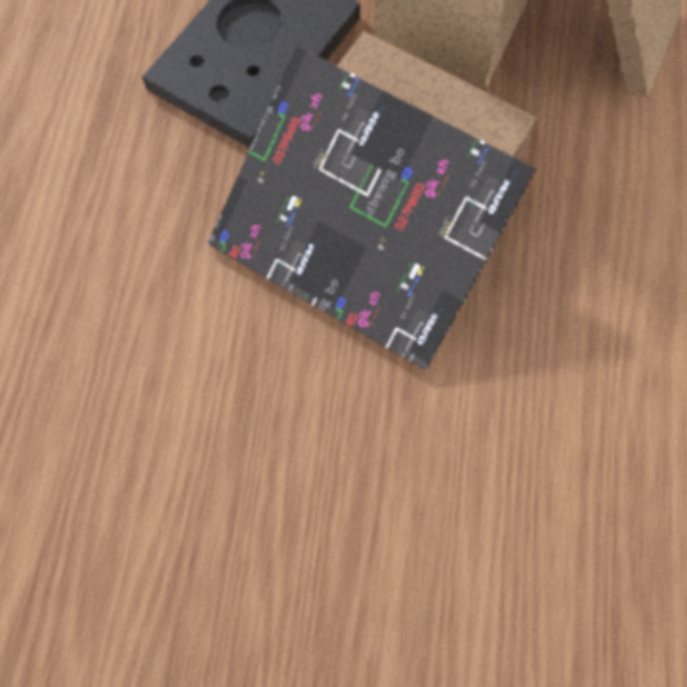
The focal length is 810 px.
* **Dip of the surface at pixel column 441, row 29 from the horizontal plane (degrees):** 90
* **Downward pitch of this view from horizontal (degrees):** 70
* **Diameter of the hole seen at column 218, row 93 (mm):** 9
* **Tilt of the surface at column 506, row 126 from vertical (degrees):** 90
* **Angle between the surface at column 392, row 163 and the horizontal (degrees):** 31
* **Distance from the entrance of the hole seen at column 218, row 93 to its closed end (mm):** 4
